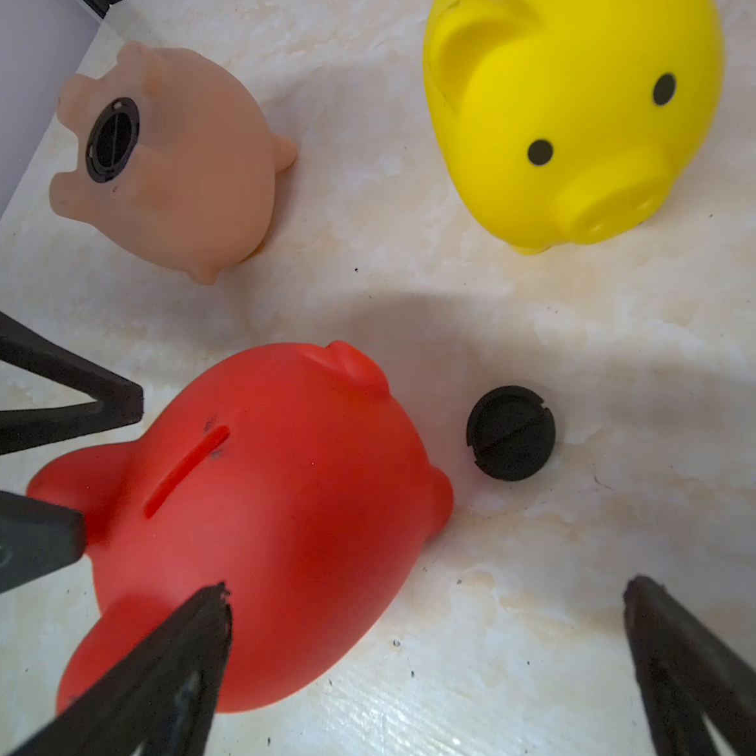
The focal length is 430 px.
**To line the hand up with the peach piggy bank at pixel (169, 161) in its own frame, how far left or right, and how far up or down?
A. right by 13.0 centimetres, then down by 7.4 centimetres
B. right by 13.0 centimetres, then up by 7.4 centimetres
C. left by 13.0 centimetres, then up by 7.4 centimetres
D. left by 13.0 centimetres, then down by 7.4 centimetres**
C

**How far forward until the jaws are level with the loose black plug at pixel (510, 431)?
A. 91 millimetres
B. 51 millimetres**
A

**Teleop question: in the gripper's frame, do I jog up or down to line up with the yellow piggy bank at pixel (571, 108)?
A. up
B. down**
A

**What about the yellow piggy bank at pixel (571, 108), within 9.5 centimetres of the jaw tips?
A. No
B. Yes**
A

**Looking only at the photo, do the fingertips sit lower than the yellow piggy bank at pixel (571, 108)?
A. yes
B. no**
A

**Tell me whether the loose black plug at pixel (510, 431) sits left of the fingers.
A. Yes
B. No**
B

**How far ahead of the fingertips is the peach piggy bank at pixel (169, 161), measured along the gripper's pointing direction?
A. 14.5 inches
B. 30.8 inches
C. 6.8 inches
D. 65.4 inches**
C

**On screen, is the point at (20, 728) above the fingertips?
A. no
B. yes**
A

